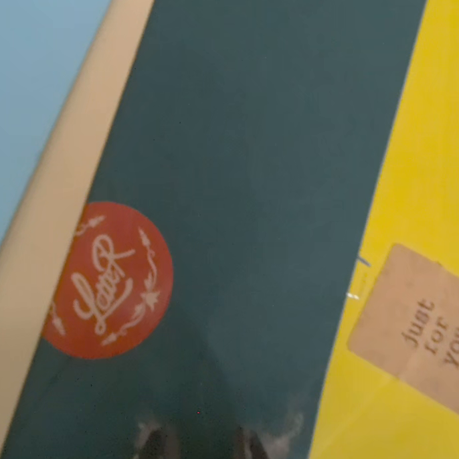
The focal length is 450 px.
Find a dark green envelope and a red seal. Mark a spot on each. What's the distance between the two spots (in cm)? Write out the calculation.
Dark green envelope: pixel (244, 151), depth ≈ 10.3 cm
Red seal: pixel (110, 299), depth ≈ 9.4 cm
Difference across the image ≈ 4.1 cm
Depth difference = 10.3 − 9.4 = 0.9 cm
Total distance = √(difference across the image² + depth difference²) = √(4.1² + 0.9²) = 4.2 cm
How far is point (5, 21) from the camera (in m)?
0.09
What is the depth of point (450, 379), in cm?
11.7
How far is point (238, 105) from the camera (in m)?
0.10
